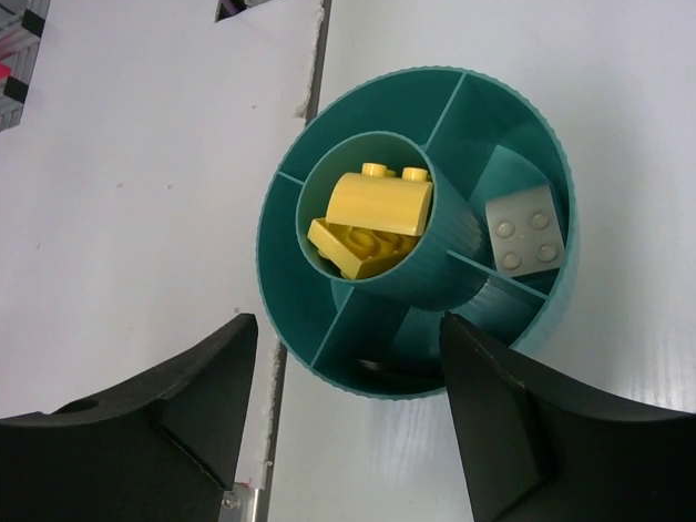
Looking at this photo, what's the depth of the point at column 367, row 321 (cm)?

About 21.2 centimeters

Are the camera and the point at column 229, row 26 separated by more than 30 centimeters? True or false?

True

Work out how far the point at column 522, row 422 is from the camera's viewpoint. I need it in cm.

About 7.9 centimeters

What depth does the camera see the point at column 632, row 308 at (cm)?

About 21.6 centimeters

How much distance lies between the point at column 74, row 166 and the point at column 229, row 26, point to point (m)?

About 0.257 meters

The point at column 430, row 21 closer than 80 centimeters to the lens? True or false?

True

